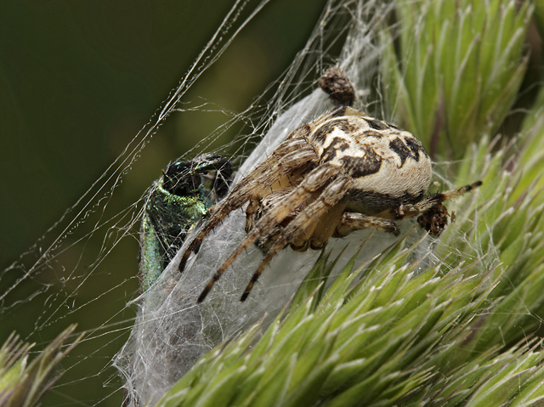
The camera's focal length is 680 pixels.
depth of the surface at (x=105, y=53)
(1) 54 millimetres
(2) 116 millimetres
(1)
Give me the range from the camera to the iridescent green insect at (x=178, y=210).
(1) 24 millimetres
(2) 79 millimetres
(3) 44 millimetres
(3)
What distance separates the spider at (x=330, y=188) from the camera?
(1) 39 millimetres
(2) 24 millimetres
(1)
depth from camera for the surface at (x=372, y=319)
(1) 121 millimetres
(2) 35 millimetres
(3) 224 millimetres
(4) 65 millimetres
(2)
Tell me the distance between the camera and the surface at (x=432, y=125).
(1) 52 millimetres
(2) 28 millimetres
(1)
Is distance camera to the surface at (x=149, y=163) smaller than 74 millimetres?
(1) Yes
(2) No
(1)
